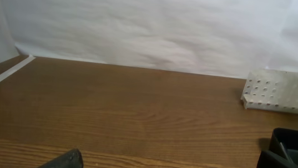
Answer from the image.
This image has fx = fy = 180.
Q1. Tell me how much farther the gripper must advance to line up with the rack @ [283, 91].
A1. Approx. 33.7 centimeters.

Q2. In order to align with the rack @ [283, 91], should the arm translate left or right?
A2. Right.

